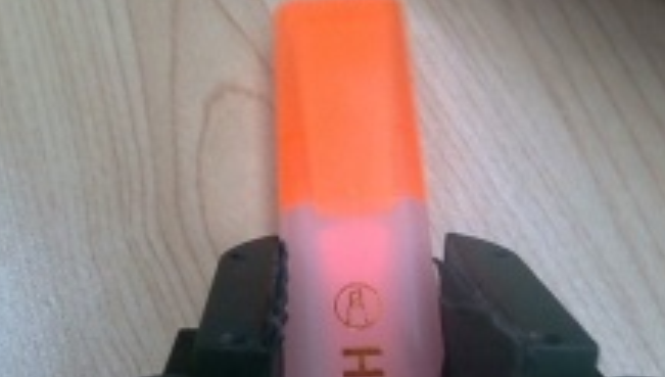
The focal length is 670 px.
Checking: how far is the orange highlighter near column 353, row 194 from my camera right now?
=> 9.4 cm
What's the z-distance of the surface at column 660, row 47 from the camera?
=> 13.1 cm
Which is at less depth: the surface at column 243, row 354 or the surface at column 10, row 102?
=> the surface at column 243, row 354
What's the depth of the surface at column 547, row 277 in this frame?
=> 11.4 cm
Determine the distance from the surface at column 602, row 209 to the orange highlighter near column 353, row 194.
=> 5.1 cm
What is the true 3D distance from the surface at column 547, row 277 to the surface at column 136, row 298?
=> 7.1 cm
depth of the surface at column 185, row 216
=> 12.0 cm
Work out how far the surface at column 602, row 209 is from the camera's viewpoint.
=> 11.9 cm
